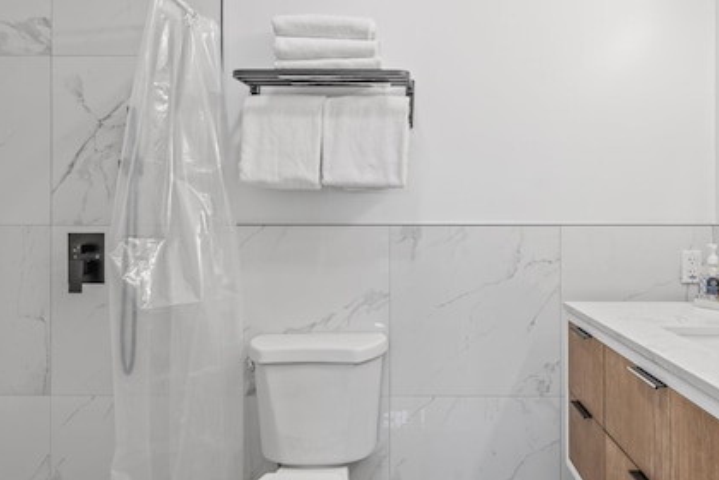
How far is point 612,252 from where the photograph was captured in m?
1.71

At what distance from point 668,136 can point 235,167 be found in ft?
4.71

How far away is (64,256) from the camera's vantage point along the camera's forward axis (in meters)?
1.90

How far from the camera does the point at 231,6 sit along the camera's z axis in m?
1.84

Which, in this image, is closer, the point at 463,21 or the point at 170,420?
the point at 170,420

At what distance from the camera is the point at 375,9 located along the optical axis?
177cm

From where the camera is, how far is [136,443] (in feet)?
4.44

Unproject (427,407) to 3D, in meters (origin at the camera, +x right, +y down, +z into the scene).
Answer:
(0.23, 0.54, 1.78)

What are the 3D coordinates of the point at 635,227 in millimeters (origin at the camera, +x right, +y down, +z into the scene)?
(911, -42, 1707)

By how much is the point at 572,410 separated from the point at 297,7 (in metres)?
1.54

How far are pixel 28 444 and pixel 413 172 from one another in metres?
1.53

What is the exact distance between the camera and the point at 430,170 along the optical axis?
1765 mm

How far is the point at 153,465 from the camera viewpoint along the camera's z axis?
1.38 metres

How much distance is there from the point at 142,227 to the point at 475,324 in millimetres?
1026

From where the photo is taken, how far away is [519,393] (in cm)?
175

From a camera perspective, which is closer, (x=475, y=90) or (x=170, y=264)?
(x=170, y=264)

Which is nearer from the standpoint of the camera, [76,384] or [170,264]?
[170,264]

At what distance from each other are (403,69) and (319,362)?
958mm

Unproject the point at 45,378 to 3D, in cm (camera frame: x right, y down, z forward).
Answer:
(-102, 45, 191)

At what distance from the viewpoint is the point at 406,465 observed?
178cm

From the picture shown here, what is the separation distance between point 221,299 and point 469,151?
34.9 inches
